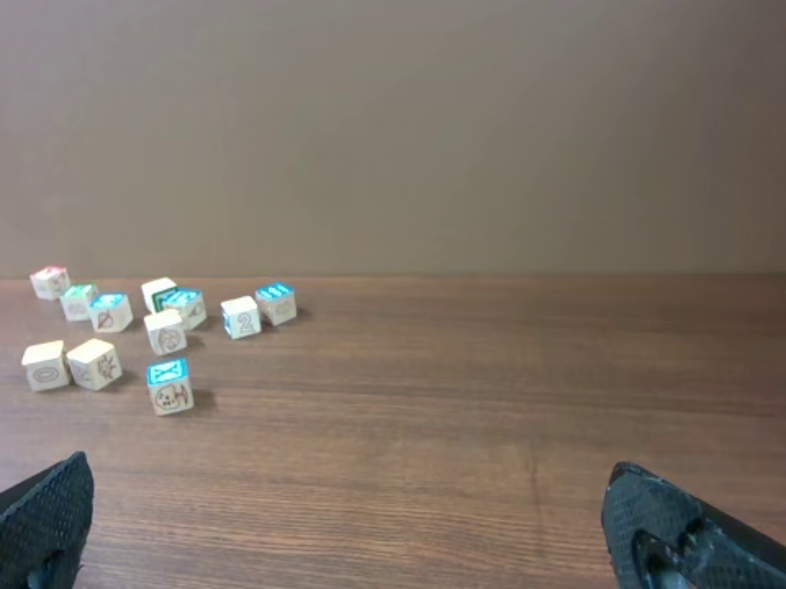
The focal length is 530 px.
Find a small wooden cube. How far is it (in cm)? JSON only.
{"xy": [94, 360], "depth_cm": 44.7}
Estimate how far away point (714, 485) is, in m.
0.323
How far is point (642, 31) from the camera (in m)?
0.505
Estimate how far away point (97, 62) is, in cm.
57.4
